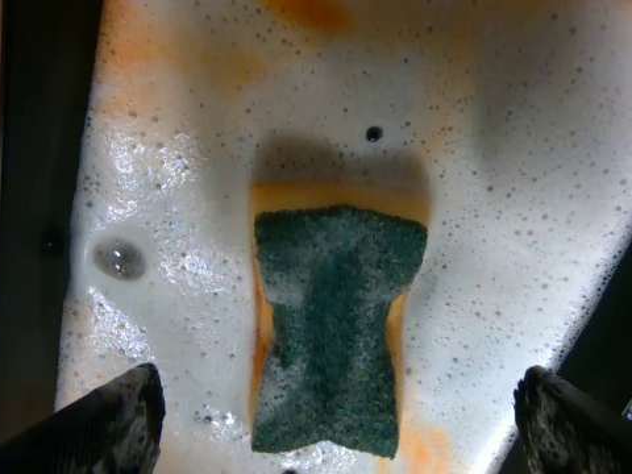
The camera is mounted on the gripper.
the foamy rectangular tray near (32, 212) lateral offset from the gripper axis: Left 0.102 m
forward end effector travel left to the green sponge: 0.037 m
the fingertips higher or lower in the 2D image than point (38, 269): Lower
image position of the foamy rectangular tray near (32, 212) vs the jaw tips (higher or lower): Higher
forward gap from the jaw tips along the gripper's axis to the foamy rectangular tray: 0.060 m
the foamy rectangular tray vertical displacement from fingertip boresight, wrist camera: Up 0.018 m
